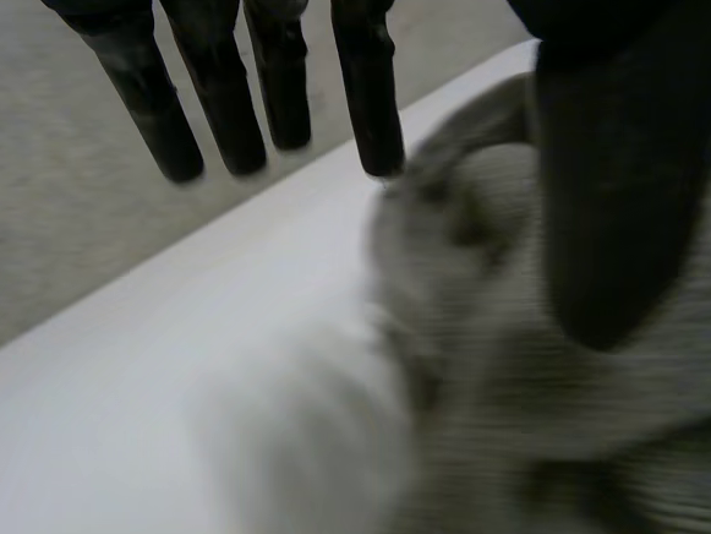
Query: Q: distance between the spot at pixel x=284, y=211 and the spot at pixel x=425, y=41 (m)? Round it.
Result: Around 0.40 m
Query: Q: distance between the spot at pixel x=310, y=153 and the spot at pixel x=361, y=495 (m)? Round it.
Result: Around 0.52 m
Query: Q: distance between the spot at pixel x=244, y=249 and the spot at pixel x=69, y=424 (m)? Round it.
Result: Around 0.23 m
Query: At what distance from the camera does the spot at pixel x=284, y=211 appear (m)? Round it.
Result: Around 0.58 m
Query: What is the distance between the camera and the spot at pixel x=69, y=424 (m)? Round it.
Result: Around 0.36 m
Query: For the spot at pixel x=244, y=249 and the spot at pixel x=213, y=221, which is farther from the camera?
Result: The spot at pixel x=213, y=221
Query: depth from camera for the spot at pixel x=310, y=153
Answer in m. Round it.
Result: Around 0.69 m
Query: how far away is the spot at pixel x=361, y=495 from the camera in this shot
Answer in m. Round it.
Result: Around 0.25 m
